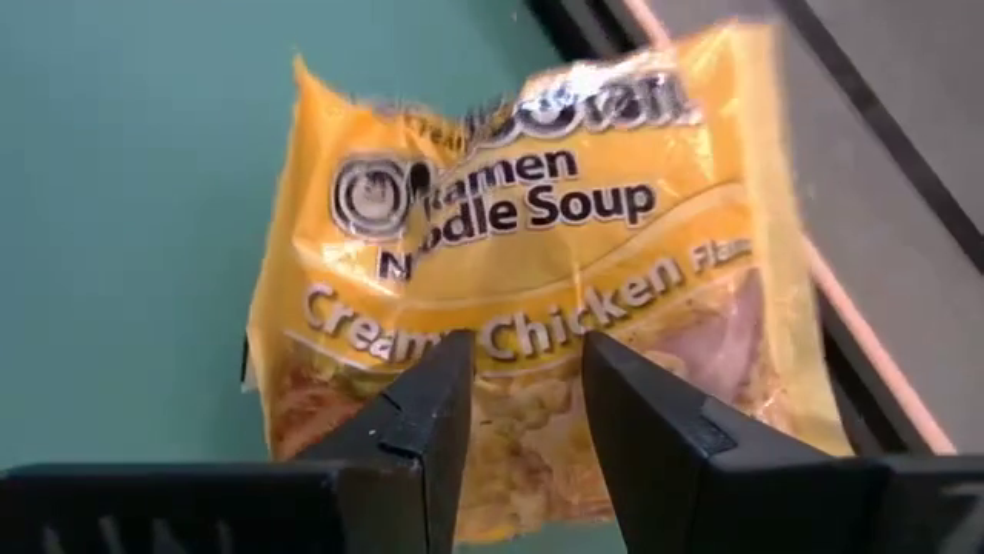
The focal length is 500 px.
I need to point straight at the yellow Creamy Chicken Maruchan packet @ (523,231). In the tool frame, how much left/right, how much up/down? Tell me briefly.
You'd move 0.4 cm to the left and 2.7 cm up.

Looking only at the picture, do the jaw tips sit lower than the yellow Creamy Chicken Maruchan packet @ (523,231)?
Yes.

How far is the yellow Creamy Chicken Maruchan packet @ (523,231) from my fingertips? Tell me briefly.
Close to 2.9 cm.

